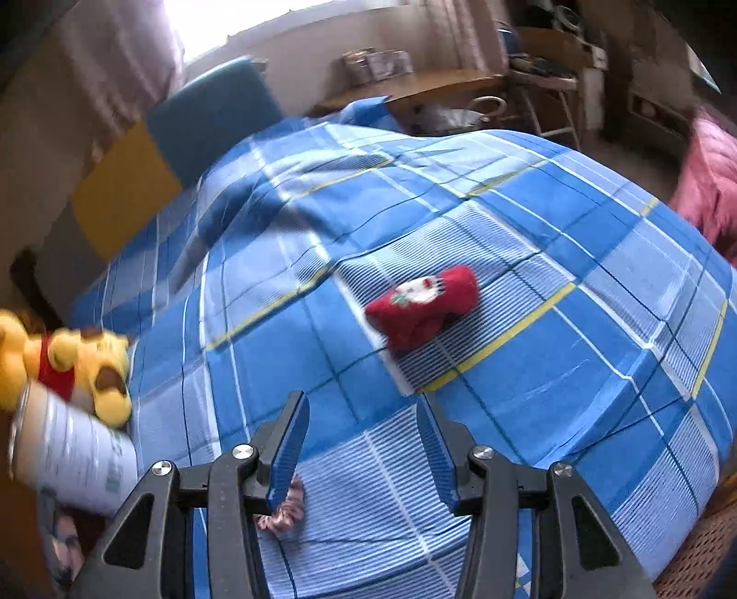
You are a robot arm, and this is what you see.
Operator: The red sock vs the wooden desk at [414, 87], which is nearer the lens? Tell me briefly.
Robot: The red sock, I think.
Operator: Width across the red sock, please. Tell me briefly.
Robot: Somewhere near 42 millimeters.
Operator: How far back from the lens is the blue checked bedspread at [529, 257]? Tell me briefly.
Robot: It's about 219 millimeters away.
